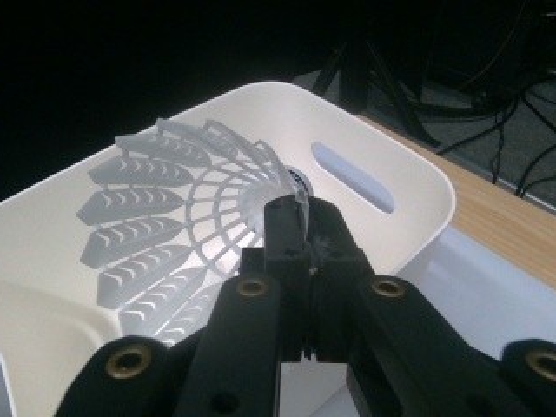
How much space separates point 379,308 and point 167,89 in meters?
1.312

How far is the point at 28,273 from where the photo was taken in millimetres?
256

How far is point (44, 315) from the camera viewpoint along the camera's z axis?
10.79 inches

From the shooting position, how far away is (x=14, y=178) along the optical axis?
3.646 feet

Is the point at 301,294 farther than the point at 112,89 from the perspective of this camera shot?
No

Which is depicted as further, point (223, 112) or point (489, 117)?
point (489, 117)

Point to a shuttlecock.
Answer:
(178,223)

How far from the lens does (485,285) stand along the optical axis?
0.322 metres

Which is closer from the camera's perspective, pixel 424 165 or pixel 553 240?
pixel 424 165

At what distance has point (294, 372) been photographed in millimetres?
164

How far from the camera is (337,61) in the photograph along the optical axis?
1413mm

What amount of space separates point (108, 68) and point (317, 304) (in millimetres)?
1213

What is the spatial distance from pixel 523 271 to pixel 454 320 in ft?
0.266

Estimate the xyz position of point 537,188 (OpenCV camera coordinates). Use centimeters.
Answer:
(81.1, -6.3, 121.4)

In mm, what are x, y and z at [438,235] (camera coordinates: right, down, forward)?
(76, 13, 183)

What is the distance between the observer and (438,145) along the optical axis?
140.2cm

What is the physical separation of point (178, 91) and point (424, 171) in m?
1.203

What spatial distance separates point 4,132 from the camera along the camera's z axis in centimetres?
102.2
